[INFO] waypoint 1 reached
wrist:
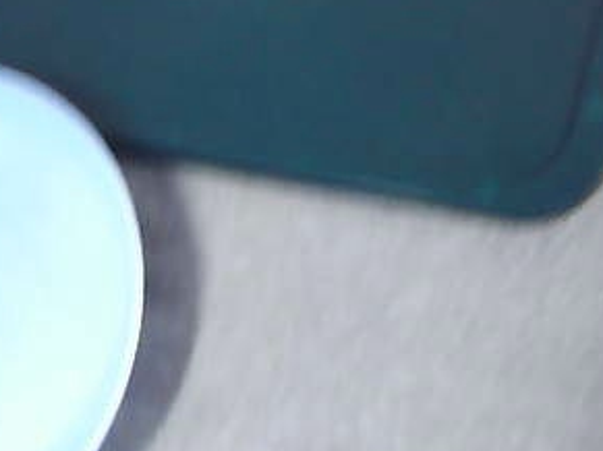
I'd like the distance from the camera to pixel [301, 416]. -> 290 mm.
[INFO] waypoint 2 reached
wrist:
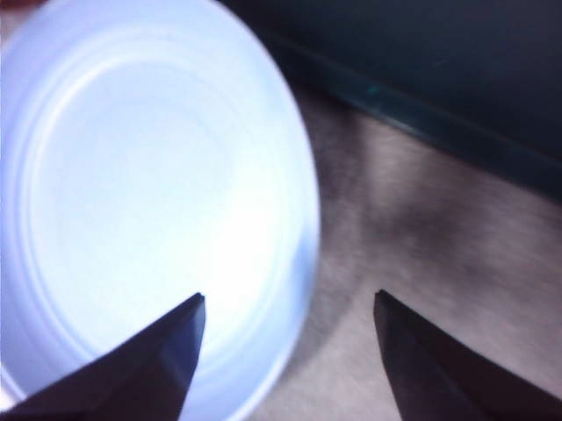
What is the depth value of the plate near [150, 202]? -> 191 mm from the camera.
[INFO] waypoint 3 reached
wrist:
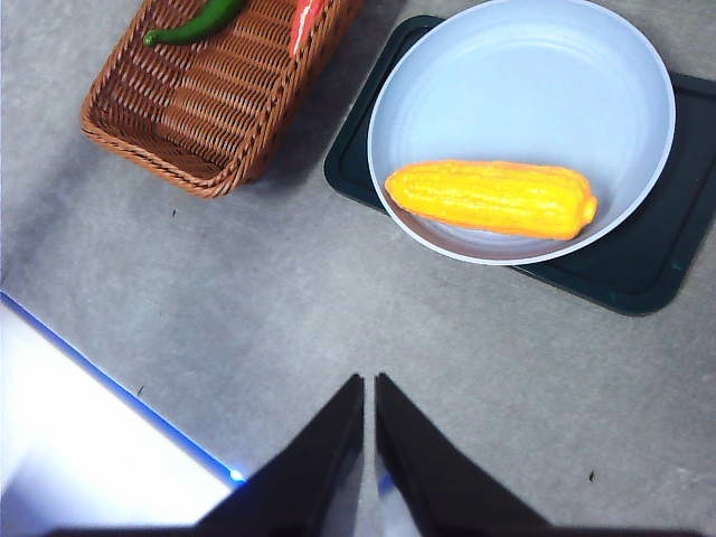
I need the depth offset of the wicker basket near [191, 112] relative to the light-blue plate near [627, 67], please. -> Roughly 136 mm.
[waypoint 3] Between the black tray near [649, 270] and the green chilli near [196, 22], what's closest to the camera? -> That's the black tray.
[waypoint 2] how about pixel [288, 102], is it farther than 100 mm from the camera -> Yes
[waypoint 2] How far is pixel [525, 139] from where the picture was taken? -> Roughly 128 mm from the viewpoint.
